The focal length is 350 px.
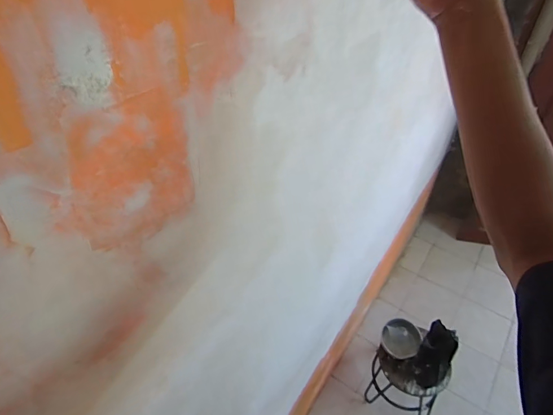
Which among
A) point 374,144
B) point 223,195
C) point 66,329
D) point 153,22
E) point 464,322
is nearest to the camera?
point 153,22

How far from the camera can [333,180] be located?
74.4cm

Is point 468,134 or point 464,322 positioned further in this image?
point 464,322

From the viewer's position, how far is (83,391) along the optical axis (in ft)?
1.256

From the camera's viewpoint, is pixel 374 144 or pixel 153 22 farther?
pixel 374 144

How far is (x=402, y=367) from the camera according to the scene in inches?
70.27

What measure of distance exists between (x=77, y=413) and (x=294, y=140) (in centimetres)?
43.5

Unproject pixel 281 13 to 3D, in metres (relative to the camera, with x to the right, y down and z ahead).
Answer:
(0.006, -0.215, 0.391)

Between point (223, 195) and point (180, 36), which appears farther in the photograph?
point (223, 195)

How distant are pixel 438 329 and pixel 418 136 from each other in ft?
2.871

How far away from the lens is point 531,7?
1734mm

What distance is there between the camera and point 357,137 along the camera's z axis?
0.743m

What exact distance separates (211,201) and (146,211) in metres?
0.099

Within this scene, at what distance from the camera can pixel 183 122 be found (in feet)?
1.108

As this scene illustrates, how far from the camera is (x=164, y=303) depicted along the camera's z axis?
437 millimetres

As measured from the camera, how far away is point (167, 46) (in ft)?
0.955

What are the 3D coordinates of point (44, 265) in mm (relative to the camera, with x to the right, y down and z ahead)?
(-185, 46, 282)

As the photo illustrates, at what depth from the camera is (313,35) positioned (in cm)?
46.6

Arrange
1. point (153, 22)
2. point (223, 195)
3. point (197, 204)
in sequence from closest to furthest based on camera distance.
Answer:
point (153, 22) → point (197, 204) → point (223, 195)

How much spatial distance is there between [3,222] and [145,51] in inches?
6.33

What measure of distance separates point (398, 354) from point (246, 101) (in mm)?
1683

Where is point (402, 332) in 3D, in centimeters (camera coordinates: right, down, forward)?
(62.1, 62.1, 174.8)

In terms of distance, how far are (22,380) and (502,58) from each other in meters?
0.508
